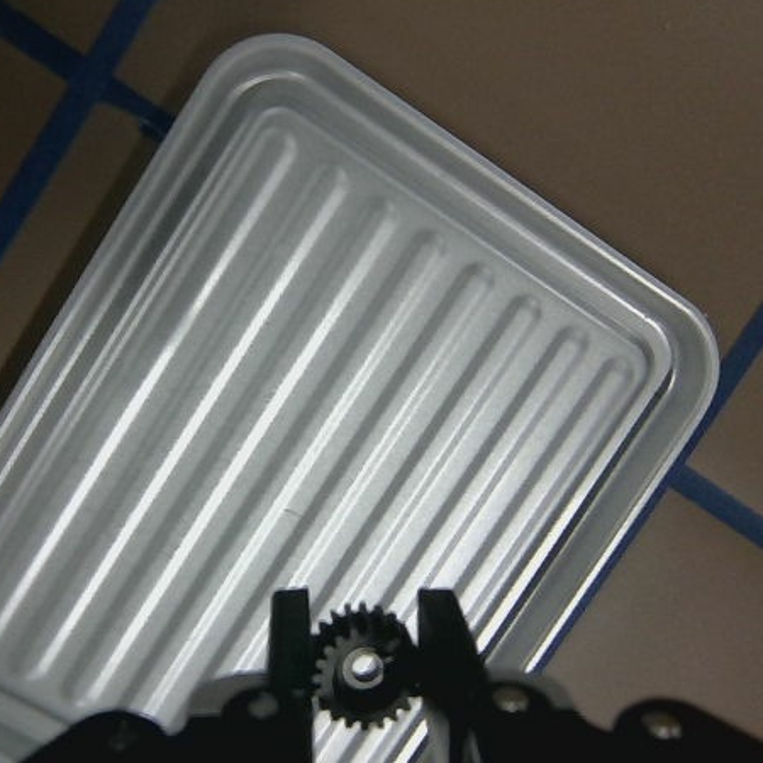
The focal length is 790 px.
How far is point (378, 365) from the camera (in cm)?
26.9
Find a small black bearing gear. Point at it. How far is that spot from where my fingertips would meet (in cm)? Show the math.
Where the fingertips would meet: pixel (363, 640), depth ≈ 16.0 cm
Small black bearing gear: pixel (363, 677), depth ≈ 15.1 cm
Ahead = object depth − fingertip depth = 15.1 − 16.0 = -0.9 cm
Right of the fingertips ≈ -0.1 cm
Down from the fingertips ≈ 0.4 cm
Total distance = √(ahead² + right² + down²) = √((-0.9)² + (-0.1)² + 0.4²) = 1.0 cm
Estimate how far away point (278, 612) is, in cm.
14.7
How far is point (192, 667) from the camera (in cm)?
27.7
